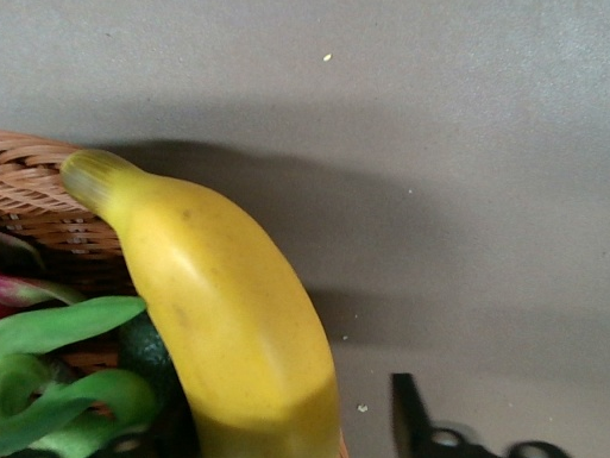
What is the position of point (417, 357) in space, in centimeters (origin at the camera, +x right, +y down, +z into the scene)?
(5.5, 6.3, 22.1)

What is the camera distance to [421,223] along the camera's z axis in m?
0.203

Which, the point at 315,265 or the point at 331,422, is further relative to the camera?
the point at 315,265

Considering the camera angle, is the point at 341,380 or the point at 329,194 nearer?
the point at 329,194

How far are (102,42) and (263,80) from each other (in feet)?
0.247

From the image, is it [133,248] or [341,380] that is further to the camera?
[341,380]

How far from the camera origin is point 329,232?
0.213 meters

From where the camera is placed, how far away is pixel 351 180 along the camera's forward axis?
0.669 feet

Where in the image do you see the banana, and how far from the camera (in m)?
[226, 321], 0.114 m

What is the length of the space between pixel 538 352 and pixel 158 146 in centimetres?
20.1

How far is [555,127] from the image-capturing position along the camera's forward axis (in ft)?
0.597

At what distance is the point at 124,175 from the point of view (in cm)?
13.2

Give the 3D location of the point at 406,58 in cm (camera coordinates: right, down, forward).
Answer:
(4.2, -7.0, 18.6)

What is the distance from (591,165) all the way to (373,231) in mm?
95

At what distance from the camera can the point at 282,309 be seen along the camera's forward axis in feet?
0.396

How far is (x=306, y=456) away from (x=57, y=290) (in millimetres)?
121

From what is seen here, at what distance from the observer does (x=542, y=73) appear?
6.99 inches

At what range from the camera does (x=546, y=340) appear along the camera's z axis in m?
0.207
